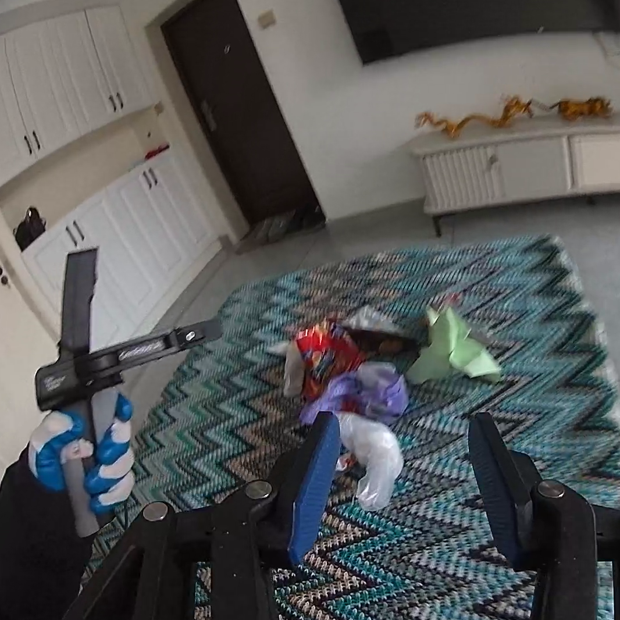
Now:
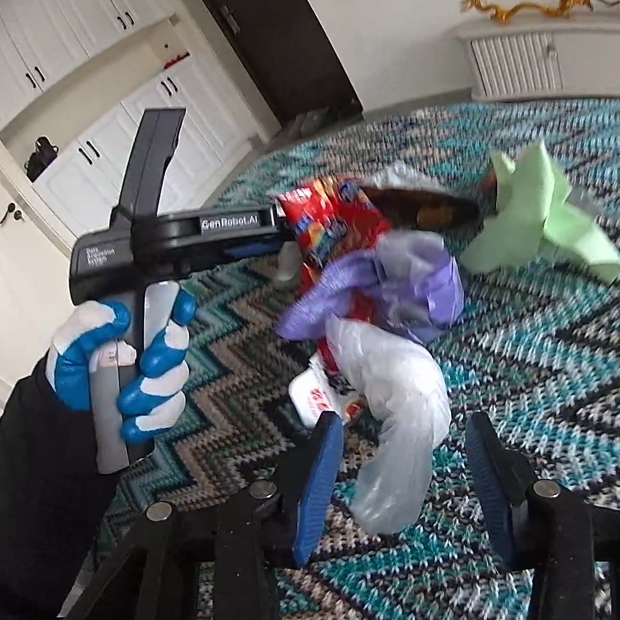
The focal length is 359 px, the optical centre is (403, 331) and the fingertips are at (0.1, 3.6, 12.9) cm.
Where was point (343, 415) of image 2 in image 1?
[342, 465]
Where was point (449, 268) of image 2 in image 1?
[399, 383]
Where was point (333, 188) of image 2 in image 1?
[327, 330]
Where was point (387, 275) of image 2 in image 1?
[363, 387]
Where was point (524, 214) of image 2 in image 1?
[440, 348]
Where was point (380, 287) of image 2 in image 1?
[360, 394]
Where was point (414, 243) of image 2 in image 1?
[378, 370]
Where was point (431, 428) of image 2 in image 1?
[392, 468]
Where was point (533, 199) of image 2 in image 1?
[445, 339]
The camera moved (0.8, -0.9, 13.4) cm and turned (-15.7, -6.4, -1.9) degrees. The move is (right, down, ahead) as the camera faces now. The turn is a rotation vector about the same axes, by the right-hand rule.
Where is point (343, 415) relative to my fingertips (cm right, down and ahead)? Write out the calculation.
In image 1: (342, 465)
Lens distortion: too large to triangulate
Depth by eye: about 16.0 cm
Right of the camera: about -2.8 cm
Down from the camera: about 3.9 cm
Offset = (right, down, depth) - fingertips = (-2.8, 3.9, 16.0) - (0.1, 3.6, 12.9) = (-2.9, 0.3, 3.1) cm
Between the fingers? no
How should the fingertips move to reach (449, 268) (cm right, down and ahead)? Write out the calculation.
In image 1: (399, 383)
Lens distortion: too large to triangulate
Depth by eye: about 15.6 cm
Right of the camera = (x - centre x) * depth / focal length = (449 - 403) * 15.6 / 359 = 2.0 cm
Down from the camera = (y - centre y) * depth / focal length = (268 - 331) * 15.6 / 359 = -2.7 cm
Offset = (right, down, depth) - fingertips = (2.0, -2.7, 15.6) - (0.1, 3.6, 12.9) = (1.9, -6.3, 2.7) cm
Between the fingers? no
